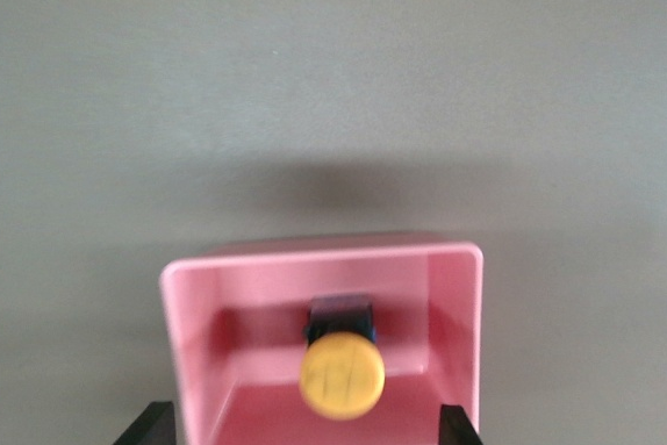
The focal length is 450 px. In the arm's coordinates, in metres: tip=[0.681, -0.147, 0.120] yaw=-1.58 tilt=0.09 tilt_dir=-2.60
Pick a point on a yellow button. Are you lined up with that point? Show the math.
Yellow button: at (342, 378)
Where the gripper would land: (311, 367)
Error right in the picture ≈ 0.014 m
Error up in the picture ≈ -0.005 m
Picture right, in the arm's axes = (cos(yaw), sin(yaw)) = (cos(-1.58), sin(-1.58)) = (-0.009, -1.000)
Picture up, in the arm's axes = (-sin(yaw), cos(yaw)) = (1.000, -0.009)
Move = error right × picture right + error up × picture up = 0.014 × (-0.009, -1.000) + (-0.005) × (1.000, -0.009) = (-0.005, -0.014) m
Goal = tip + move = (0.681, -0.147) + (-0.005, -0.014) = (0.676, -0.161) m
Distance to move = √((-0.005)² + (-0.014)²) = 0.015 m
Lined up (within 0.02 m)? 0.015 < 0.02, so yes
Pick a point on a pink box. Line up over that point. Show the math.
Pink box: at (236, 303)
Where the gripper would land: (311, 367)
Error right in the picture ≈ -0.046 m
Error up in the picture ≈ 0.007 m
Picture right, in the arm's axes = (cos(yaw), sin(yaw)) = (cos(-1.58), sin(-1.58)) = (-0.009, -1.000)
Picture up, in the arm's axes = (-sin(yaw), cos(yaw)) = (1.000, -0.009)
Move = error right × picture right + error up × picture up = -0.046 × (-0.009, -1.000) + 0.007 × (1.000, -0.009) = (0.007, 0.046) m
Goal = tip + move = (0.681, -0.147) + (0.007, 0.046) = (0.688, -0.101) m
Distance to move = √(0.007² + 0.046²) = 0.047 m
Lined up before the move (within 0.02 m)? 0.047 ≥ 0.02, so no
